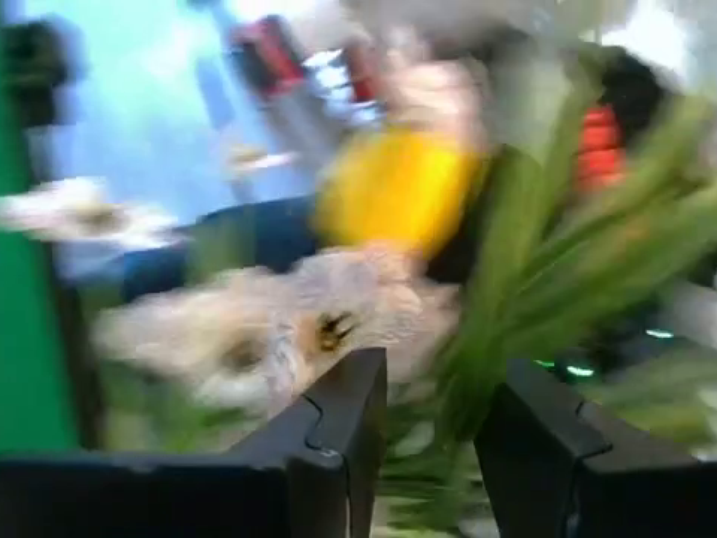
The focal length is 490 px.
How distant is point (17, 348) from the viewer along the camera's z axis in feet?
1.07

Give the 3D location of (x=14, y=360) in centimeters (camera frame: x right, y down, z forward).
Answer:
(-22.8, 6.1, 32.1)

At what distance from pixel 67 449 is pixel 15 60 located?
12.23 inches

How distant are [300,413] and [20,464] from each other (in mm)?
38

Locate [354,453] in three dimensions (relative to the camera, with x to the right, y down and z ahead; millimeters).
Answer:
(0, 25, 65)

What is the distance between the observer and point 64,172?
405 millimetres

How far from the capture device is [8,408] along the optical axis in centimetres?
30.7

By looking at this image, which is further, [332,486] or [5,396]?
[5,396]

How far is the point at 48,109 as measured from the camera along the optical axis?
0.41 m

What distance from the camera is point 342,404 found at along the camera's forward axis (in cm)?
7.2

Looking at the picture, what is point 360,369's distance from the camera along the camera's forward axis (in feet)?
0.28

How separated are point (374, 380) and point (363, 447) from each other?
0.01m

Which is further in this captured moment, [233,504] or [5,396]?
[5,396]

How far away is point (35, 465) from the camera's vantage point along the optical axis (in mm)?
37

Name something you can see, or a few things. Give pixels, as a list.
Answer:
- white blossoms (317, 323)

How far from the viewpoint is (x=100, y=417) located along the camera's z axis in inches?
13.86

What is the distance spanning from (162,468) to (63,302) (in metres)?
0.39

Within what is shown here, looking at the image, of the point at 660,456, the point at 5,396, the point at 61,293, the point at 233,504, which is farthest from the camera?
the point at 61,293
